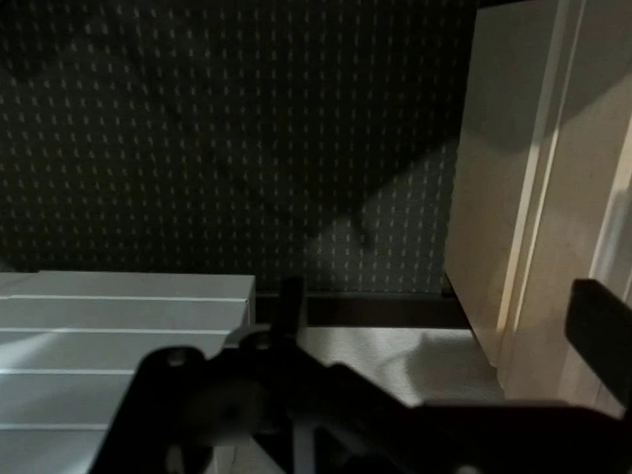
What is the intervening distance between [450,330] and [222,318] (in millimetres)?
388

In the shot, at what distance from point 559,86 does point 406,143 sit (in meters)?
0.385

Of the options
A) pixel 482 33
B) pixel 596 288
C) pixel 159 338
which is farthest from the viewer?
pixel 482 33

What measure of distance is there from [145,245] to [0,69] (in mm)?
343

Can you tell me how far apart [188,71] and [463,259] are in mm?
514

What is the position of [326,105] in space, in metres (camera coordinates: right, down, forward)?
(0.018, -0.212, 0.776)

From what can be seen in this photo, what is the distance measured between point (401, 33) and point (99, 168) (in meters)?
0.539

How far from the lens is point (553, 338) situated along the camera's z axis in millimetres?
420

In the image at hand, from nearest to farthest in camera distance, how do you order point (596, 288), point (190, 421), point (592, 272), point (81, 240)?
point (190, 421)
point (596, 288)
point (592, 272)
point (81, 240)

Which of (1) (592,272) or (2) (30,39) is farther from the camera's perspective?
(2) (30,39)

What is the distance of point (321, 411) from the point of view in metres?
0.088

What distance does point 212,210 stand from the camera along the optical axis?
0.855m

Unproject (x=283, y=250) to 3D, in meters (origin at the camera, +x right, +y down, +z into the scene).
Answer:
(-0.058, 0.025, 0.881)

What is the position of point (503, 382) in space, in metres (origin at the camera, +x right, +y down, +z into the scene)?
(0.218, 0.170, 0.548)

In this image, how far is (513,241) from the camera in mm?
511

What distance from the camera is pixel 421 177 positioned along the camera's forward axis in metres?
0.817

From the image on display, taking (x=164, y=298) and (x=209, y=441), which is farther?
(x=164, y=298)

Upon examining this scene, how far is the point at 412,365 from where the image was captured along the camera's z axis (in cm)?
70.1

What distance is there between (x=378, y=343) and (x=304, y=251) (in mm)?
226

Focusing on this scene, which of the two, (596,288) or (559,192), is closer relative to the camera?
(596,288)

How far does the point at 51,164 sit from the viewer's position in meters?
0.838

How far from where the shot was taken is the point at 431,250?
0.870 m

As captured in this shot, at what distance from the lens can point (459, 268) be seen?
737 millimetres
